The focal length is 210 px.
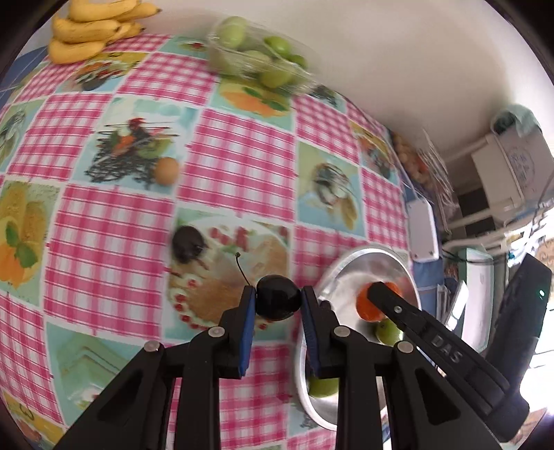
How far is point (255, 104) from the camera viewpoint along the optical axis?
246 mm

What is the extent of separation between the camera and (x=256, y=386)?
0.167 m

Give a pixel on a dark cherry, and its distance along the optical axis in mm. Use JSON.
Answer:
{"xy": [278, 297], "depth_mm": 114}

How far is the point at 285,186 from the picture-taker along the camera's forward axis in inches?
9.34

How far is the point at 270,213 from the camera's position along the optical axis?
0.219 m

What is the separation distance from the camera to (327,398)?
195 millimetres

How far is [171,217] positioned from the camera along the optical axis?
172 mm

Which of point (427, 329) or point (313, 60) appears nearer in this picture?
point (427, 329)

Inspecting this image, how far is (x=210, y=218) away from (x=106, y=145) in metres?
0.143

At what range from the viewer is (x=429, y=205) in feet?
1.089

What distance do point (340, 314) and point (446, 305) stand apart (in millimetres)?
351

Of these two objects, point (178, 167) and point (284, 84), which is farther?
point (284, 84)

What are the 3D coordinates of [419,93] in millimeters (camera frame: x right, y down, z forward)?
(333, -336, 320)

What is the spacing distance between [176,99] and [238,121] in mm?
86

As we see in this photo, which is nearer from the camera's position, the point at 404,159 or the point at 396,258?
the point at 396,258

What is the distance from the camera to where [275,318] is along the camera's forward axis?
0.384ft

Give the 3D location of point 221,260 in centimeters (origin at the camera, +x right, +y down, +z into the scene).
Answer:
(-4.9, 2.0, 18.5)

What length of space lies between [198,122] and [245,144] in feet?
0.201
